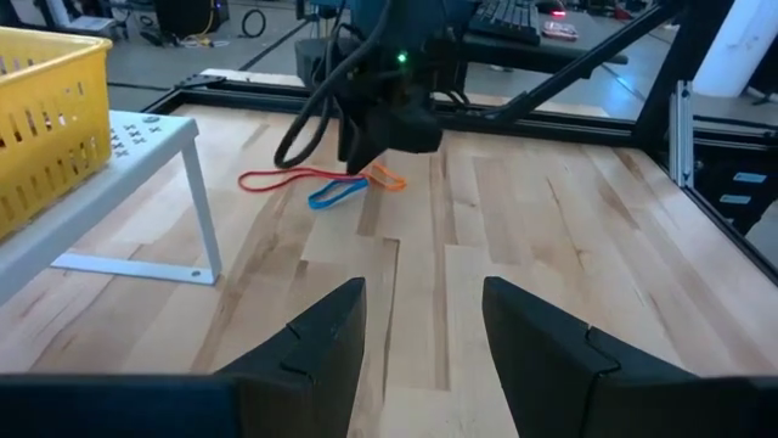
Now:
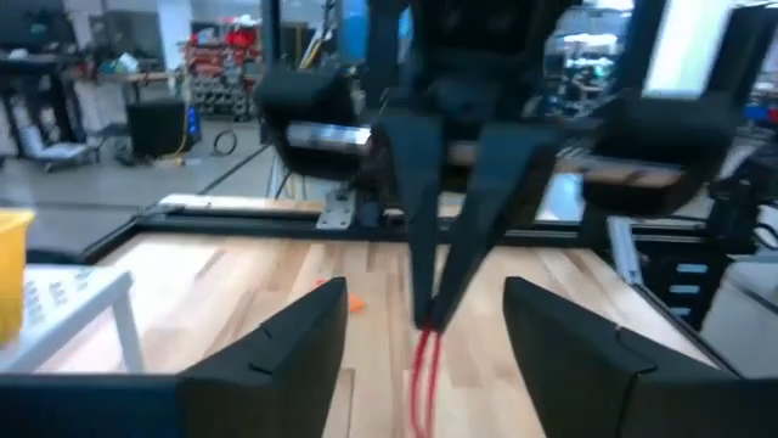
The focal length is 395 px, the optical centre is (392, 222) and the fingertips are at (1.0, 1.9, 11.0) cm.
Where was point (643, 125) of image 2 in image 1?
out of view
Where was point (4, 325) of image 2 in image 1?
[97, 152]
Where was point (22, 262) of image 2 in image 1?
[105, 92]
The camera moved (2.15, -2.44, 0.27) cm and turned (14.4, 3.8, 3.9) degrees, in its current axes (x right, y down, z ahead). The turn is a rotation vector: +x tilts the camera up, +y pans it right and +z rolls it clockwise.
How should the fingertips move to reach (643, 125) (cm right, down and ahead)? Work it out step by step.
Match in image 1: out of view, so can't triangulate
Depth by eye ~ 13.9 cm
Right of the camera ~ 9.0 cm
Down from the camera ~ -3.4 cm
From the fingertips = (right, down, depth) - fingertips = (9.0, -3.4, 13.9) - (1.0, 1.9, 11.0) = (8.0, -5.3, 2.9) cm
If I closed now, would that point be between the fingertips? no
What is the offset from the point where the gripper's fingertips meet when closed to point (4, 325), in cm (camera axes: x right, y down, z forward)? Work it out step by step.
Match in image 1: (97, 152)
Lens distortion: small
Without the rotation = (97, 152) rotated by (-14.4, -3.8, -3.9) degrees = (55, 273)
Shift in y = 273 - 325 = -52 px
Pixels from centre = 273 - 222 = 51 px
Depth = (focal length * move down - pixels from centre * move ahead) / shift = (395 * (-2.44) - 51 * 0.27) / (-52) = (-963.8 - 13.77) / (-52) = -977.57 / (-52) = 18.8 cm
Right of the camera ~ -18.7 cm
Down from the camera ~ 4.9 cm
From the fingertips = (right, down, depth) - fingertips = (-18.7, 4.9, 18.8) - (1.0, 1.9, 11.0) = (-19.7, 3.0, 7.8) cm
If I closed now, would that point be between the fingertips? no
